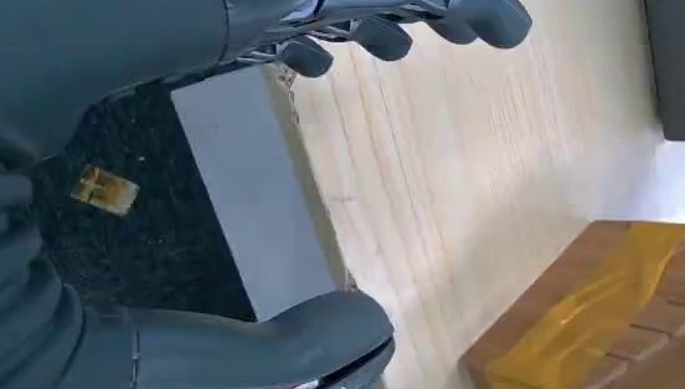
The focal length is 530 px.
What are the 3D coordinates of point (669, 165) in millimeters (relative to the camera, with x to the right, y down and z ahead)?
(279, -24, 425)

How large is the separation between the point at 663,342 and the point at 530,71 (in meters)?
0.165

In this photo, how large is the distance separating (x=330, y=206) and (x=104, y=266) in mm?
745

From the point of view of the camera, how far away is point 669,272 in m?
0.273

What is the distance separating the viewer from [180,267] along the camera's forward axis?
3.098 ft

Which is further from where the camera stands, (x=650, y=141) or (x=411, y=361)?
(x=650, y=141)

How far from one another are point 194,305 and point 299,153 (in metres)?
0.799

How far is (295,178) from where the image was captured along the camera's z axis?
0.239 metres

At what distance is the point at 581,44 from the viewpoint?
0.340 metres

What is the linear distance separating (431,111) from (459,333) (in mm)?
120

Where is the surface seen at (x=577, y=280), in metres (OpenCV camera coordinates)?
(0.139, 0.051, 0.305)

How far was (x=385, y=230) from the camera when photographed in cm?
25.1

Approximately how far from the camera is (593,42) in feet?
1.140

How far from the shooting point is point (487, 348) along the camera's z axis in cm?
28.1

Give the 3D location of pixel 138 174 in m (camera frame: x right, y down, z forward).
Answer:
(-0.326, -0.034, 0.891)

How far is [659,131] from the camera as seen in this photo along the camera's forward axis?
412 mm

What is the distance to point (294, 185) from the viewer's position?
0.243 m

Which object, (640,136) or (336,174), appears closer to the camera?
(336,174)

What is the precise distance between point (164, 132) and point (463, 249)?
0.732 m

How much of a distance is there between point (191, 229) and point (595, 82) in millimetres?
751

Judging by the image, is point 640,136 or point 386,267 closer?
point 386,267
